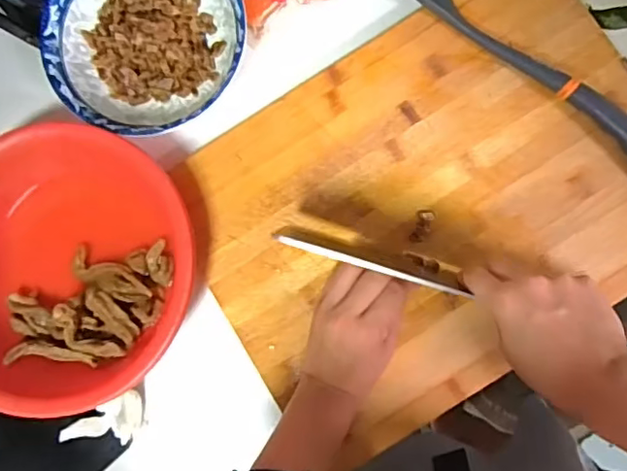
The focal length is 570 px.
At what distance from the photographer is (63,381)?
51.8 cm

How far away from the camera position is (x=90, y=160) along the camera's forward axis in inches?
20.29

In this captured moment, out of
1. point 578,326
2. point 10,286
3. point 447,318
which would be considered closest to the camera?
point 578,326

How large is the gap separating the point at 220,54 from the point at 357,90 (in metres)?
0.133

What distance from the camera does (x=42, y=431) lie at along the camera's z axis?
0.526m

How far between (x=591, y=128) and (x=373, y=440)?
0.325 m

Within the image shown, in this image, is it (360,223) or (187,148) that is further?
(187,148)

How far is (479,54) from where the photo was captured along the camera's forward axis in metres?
0.493

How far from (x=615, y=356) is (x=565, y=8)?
312 mm

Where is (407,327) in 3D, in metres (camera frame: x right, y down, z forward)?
(0.081, 0.078, 0.492)

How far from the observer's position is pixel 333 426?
44.5 cm

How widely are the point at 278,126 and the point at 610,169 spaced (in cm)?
29.3

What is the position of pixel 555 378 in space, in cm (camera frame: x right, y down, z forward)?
(14.8, 8.6, 34.8)

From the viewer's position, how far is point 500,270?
0.394 metres

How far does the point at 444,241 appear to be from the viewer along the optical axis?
49.4 cm

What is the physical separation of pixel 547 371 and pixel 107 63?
1.486 feet

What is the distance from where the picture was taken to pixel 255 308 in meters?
0.513

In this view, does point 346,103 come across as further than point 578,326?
Yes

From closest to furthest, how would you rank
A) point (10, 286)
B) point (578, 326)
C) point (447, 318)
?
point (578, 326) < point (447, 318) < point (10, 286)

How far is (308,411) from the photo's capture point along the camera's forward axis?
0.435m

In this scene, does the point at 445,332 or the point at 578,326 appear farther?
the point at 445,332

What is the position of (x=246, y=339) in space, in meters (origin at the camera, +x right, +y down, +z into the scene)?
(-0.057, 0.090, 0.516)

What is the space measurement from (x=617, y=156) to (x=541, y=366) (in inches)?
8.90
